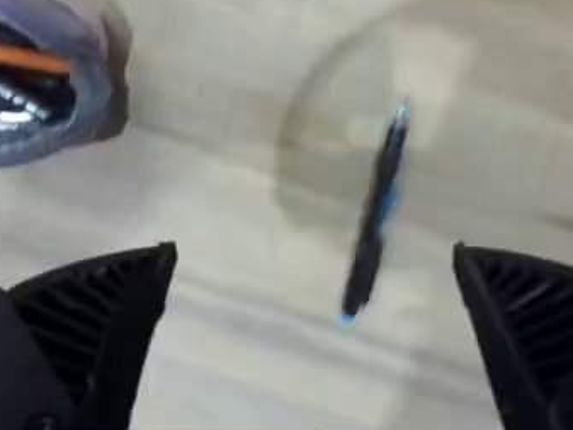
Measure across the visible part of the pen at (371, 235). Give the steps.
Physical span ≈ 14.2 cm
Opposite edges: (351, 319), (405, 98)
Apparent span = √((405 − 351)² + (319 − 98)²) = 228 px
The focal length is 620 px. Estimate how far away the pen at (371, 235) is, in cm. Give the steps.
Distance = focal length × physical span / apparent span = 620 × 14.2 / 228 = 38.6 cm
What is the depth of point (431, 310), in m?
0.40
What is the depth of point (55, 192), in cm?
40.3
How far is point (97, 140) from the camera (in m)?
0.39
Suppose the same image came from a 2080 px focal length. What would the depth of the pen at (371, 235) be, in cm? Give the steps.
Distance = focal length × physical span / apparent span = 2080 × 14.2 / 228 = 129.5 cm
